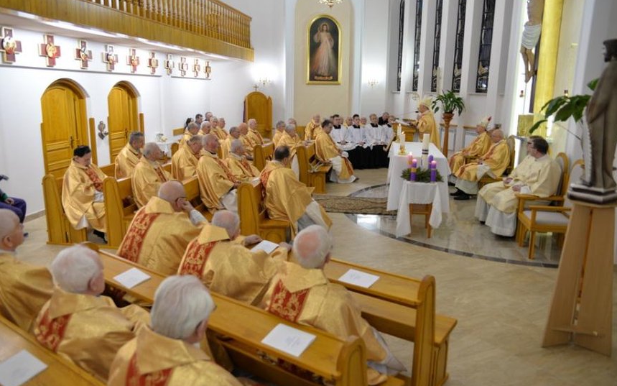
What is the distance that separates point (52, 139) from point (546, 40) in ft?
29.5

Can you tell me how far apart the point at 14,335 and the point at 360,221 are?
566 centimetres

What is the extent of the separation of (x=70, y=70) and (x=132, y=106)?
283 cm

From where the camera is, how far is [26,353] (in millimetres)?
2240

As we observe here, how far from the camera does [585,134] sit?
354 cm

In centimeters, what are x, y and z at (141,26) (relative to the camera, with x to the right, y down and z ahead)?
(-308, -306, 839)

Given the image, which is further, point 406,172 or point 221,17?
point 221,17

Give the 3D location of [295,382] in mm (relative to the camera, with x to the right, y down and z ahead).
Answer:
(-71, 1037, 2532)

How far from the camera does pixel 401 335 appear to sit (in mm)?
3044

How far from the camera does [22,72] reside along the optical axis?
23.5 feet

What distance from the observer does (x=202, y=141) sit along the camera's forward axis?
742cm

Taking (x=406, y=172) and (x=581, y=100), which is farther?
(x=406, y=172)

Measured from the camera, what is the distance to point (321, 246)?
252cm

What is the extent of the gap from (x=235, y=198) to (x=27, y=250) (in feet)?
9.22

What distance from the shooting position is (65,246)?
621cm

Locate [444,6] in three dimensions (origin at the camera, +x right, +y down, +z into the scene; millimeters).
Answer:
(3849, -5278, 12946)

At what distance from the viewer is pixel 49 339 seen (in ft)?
7.43

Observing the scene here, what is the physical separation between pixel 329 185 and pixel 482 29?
573cm

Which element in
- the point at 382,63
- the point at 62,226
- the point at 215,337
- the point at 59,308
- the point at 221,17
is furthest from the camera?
the point at 382,63

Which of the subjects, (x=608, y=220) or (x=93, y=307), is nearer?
(x=93, y=307)

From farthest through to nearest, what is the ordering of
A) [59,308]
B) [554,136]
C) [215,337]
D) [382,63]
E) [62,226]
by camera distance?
[382,63] > [554,136] > [62,226] > [215,337] > [59,308]

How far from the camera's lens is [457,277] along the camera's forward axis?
523cm

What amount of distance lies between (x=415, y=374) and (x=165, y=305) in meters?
1.80
